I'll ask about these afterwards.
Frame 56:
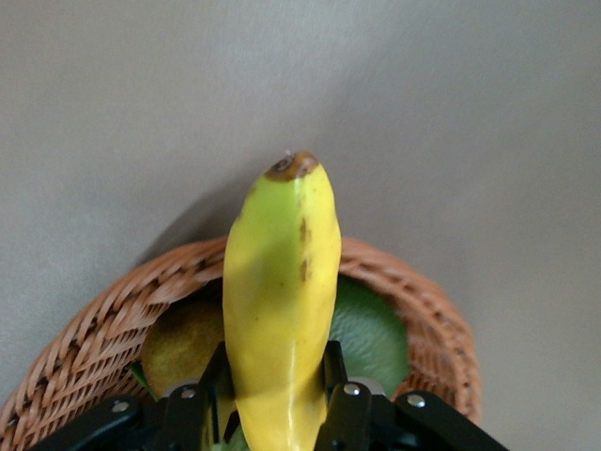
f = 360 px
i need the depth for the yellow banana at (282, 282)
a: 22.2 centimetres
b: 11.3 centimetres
b

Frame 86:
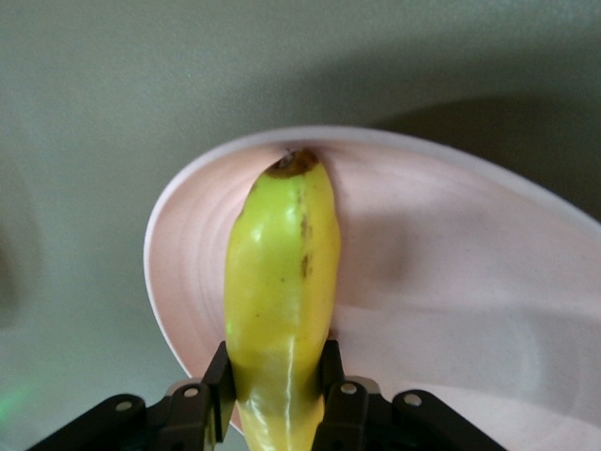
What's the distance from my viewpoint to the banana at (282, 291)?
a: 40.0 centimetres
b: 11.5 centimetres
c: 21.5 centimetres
b

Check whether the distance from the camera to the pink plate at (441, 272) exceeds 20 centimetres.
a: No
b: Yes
a

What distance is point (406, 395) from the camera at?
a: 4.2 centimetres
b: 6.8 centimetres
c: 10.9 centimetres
c

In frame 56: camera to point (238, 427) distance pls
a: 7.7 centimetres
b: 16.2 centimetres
b

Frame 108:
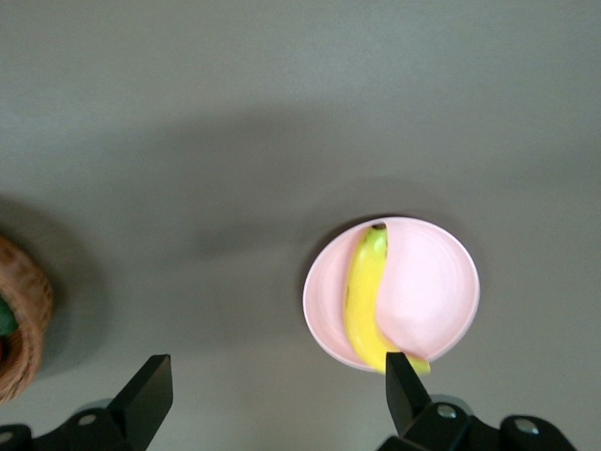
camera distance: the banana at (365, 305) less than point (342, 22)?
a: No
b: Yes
a

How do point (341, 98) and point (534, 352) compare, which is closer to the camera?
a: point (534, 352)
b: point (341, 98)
b

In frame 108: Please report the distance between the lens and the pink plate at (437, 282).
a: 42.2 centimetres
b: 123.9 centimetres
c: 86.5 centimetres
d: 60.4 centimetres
a

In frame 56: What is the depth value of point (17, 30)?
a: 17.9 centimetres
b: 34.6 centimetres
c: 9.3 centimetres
a

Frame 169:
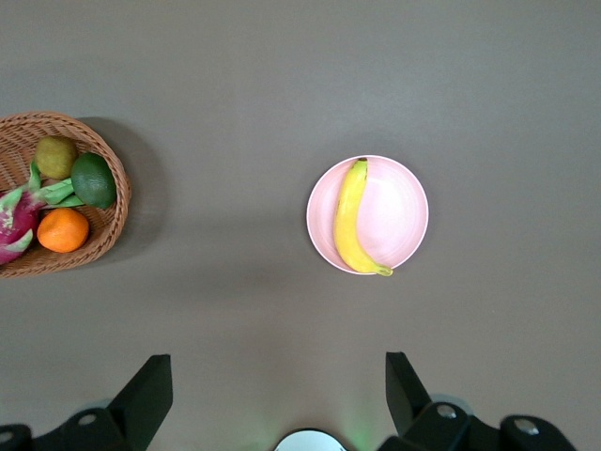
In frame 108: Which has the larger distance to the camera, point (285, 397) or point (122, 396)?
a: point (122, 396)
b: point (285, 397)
b

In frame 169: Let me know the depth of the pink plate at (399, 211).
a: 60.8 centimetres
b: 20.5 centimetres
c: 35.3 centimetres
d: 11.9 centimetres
a

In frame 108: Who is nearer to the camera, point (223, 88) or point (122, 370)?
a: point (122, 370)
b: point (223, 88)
b

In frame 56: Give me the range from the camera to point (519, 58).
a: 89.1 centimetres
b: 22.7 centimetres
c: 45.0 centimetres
b

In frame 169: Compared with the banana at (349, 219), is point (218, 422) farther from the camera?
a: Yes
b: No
a

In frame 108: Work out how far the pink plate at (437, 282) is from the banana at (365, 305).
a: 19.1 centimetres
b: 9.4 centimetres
b

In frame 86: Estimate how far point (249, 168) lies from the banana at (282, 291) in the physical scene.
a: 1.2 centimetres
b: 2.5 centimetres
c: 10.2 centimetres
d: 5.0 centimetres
d

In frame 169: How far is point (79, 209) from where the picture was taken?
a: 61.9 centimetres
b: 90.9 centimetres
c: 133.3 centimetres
a

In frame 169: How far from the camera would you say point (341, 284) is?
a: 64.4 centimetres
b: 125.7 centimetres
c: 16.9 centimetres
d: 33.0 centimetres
a

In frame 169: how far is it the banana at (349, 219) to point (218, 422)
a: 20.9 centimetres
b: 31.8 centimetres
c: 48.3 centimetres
c

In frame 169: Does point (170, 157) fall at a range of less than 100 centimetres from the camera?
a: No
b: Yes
b

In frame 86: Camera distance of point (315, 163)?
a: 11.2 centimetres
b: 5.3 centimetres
a

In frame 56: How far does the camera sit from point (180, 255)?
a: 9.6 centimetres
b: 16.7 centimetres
b

